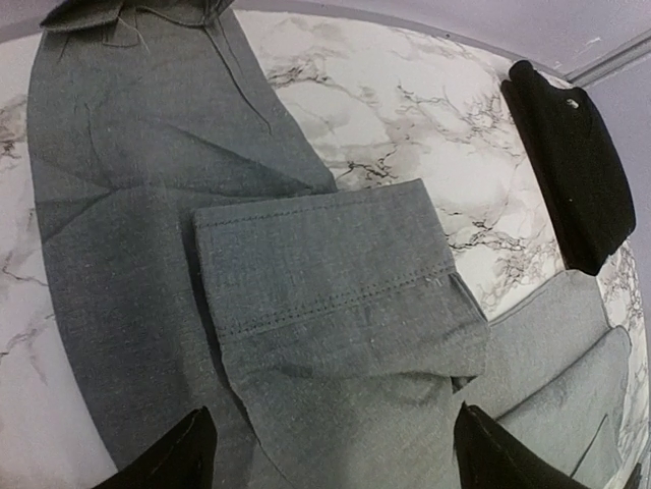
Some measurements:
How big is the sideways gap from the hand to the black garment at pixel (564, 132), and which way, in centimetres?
26.4 centimetres to the right.
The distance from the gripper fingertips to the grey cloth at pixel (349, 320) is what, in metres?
0.065 metres.
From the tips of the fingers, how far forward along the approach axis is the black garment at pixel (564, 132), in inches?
11.1 inches.
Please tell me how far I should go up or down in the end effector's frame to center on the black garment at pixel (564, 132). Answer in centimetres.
7.9 centimetres up.
